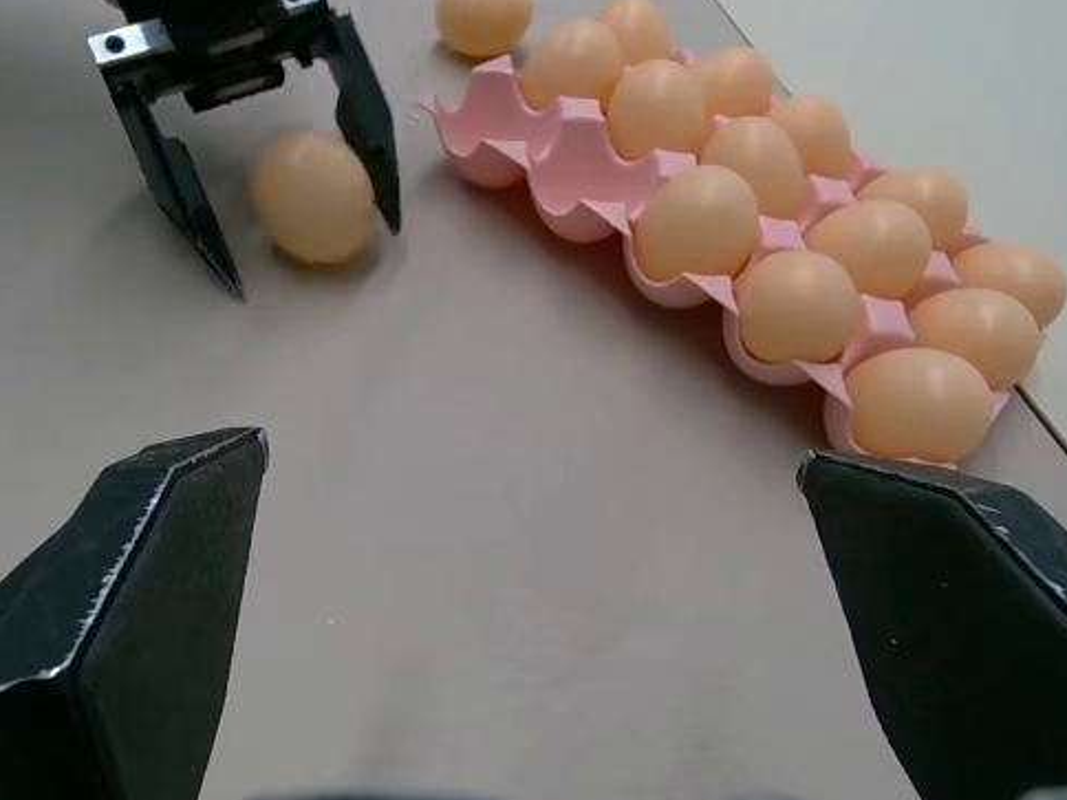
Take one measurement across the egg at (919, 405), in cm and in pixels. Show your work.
Physical size ~ 4.0 cm
Endpoints: (852, 405), (990, 405)
Apparent size = 990 - 852 = 138 px
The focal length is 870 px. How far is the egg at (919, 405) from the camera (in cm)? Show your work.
Distance from the camera = focal length * physical size / apparent size = 870 * 4.0 / 138 = 25.2 cm
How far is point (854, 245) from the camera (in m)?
0.294
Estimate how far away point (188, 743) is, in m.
0.074
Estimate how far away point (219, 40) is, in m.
0.277
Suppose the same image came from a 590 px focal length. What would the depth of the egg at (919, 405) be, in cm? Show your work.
Distance from the camera = focal length * physical size / apparent size = 590 * 4.0 / 138 = 17.1 cm
